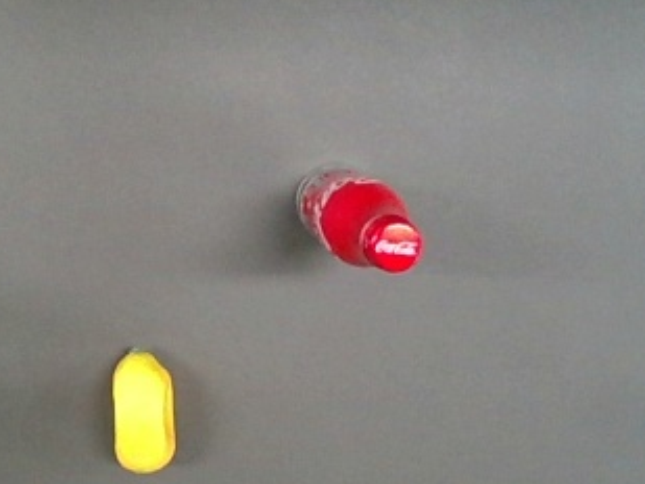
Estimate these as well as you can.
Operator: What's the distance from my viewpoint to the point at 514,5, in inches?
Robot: About 23.7 in
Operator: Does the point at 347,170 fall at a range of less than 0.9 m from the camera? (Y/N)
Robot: Y
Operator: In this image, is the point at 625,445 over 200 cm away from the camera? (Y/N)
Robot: N
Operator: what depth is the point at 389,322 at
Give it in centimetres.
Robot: About 62.5 cm
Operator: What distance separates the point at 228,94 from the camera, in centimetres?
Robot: About 57.7 cm
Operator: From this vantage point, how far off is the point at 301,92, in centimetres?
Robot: About 58.7 cm
